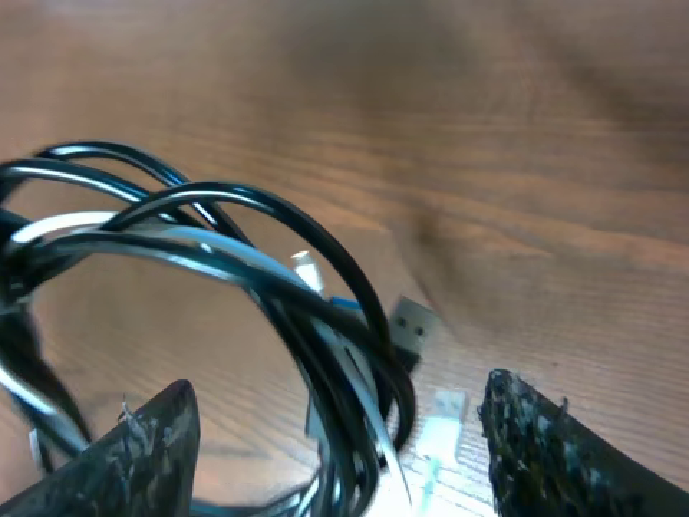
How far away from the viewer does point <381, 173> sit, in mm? 344mm
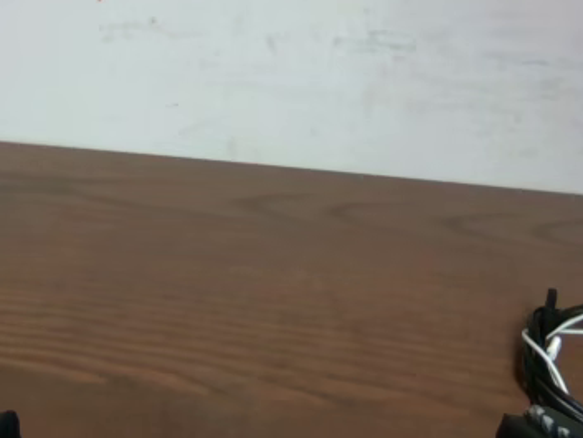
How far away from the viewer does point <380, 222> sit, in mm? 525mm
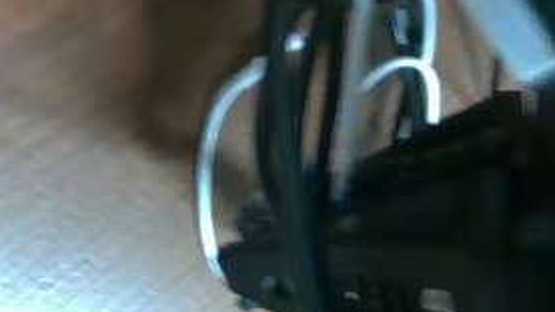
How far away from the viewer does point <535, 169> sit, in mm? 116mm
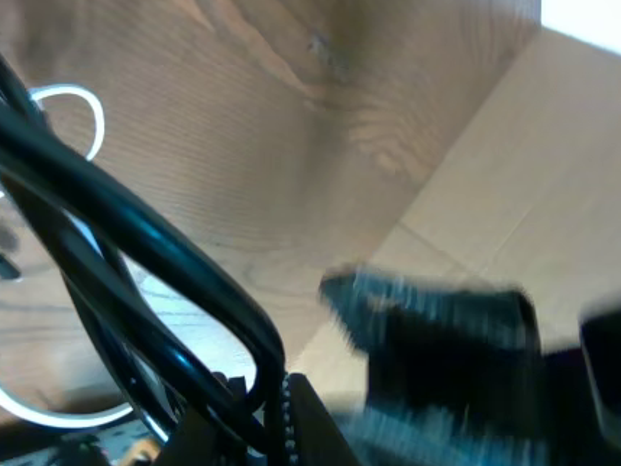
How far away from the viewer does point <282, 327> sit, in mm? 786mm
